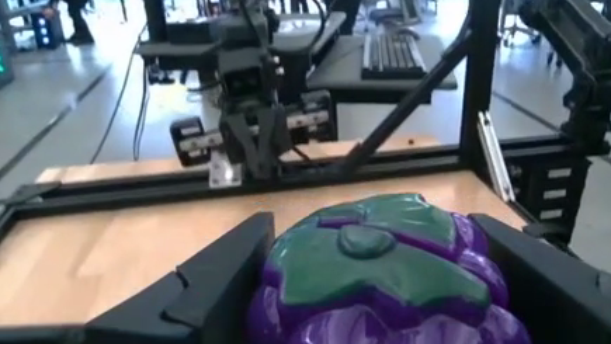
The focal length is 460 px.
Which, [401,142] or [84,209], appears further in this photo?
[401,142]

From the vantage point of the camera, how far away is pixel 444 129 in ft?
3.176

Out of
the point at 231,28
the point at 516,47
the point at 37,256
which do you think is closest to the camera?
the point at 231,28

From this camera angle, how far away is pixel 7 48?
15.862 feet

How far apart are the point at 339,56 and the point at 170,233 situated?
0.819 meters

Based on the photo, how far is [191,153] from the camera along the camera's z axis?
1.732 ft

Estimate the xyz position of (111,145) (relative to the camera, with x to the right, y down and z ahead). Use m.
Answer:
(-1.309, -0.183, 3.163)

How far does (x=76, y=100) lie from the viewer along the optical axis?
418.5 cm

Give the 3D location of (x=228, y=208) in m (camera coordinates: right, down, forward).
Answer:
(-0.116, 0.055, 0.702)

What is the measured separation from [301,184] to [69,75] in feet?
16.140

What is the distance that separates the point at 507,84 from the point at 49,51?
5.079m

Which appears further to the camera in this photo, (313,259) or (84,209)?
(84,209)

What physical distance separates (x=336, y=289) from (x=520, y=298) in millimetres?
37

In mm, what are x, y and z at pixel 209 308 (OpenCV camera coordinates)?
(-13, 19, 66)

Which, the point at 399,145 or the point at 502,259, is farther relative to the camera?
the point at 399,145

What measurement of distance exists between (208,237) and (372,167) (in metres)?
0.299

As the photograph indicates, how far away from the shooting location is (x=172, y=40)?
1161mm

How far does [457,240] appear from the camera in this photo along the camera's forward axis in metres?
0.079

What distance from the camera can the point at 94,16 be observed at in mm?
5291

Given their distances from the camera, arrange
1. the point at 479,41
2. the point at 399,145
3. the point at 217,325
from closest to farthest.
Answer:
the point at 217,325
the point at 479,41
the point at 399,145

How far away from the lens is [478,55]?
68.8 cm

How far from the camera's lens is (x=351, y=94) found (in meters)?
1.062

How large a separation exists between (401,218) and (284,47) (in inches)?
40.05
